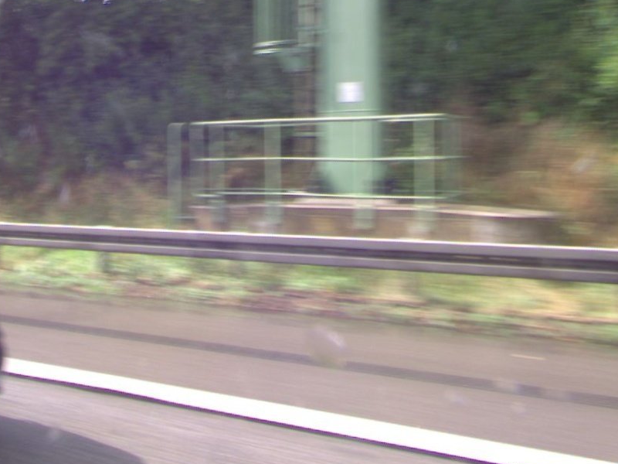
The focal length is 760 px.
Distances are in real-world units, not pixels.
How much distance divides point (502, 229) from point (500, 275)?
6.01ft

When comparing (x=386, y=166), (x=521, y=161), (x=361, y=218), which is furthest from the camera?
(x=521, y=161)

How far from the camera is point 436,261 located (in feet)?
25.6

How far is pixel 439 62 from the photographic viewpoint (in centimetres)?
1303

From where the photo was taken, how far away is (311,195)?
10106 mm

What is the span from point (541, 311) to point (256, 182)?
19.5 ft

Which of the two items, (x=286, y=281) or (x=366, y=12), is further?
(x=366, y=12)

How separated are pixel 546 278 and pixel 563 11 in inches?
269

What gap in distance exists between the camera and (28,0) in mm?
18735

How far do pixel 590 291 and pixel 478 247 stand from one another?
2.11m

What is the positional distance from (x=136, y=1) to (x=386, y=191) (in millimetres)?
9028

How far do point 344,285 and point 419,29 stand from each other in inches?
251

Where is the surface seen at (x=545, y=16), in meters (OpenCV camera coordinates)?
(3.76, -3.37, 12.93)

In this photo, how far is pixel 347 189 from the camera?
10506mm

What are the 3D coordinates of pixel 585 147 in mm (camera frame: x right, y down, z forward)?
(3774, -1161, 11410)

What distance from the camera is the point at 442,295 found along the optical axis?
28.1 feet

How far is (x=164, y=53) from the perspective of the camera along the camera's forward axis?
15.9 m

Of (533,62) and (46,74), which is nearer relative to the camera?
(533,62)

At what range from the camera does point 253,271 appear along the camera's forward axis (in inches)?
364

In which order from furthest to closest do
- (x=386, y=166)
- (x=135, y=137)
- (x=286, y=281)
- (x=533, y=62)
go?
(x=135, y=137) → (x=533, y=62) → (x=386, y=166) → (x=286, y=281)

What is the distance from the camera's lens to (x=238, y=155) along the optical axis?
1300cm

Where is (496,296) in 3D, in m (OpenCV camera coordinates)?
(1.85, 0.61, 8.30)
